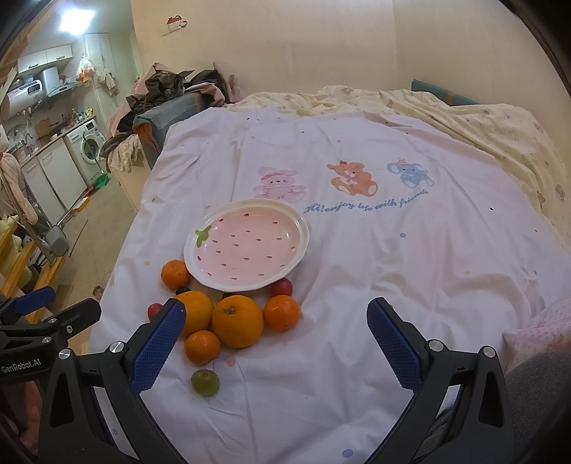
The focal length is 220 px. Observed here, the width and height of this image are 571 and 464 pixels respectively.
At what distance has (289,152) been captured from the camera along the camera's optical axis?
0.57 m

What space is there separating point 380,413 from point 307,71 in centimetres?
183.9

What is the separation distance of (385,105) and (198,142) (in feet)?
3.29

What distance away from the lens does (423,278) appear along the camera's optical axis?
0.26 m

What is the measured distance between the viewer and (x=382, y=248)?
12.47 inches

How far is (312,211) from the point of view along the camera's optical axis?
1.283 feet

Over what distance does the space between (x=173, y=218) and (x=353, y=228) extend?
0.34 m

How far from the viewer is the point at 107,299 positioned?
267 millimetres

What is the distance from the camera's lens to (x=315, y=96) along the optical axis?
3.293 feet

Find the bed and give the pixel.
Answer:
(393,257)

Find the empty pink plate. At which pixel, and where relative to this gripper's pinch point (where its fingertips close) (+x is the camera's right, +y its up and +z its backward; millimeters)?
[302,228], offset (39, 51, -222)

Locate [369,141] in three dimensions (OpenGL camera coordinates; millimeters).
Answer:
(287, 297, -590)

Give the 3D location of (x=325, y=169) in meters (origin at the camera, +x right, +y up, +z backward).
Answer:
(0.113, 0.161, -0.492)

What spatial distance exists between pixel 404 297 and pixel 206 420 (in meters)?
0.28

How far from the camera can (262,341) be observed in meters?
0.24

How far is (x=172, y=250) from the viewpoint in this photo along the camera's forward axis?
349 mm

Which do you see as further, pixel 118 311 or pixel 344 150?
pixel 344 150

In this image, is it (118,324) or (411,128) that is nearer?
(118,324)

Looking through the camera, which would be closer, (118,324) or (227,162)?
(118,324)
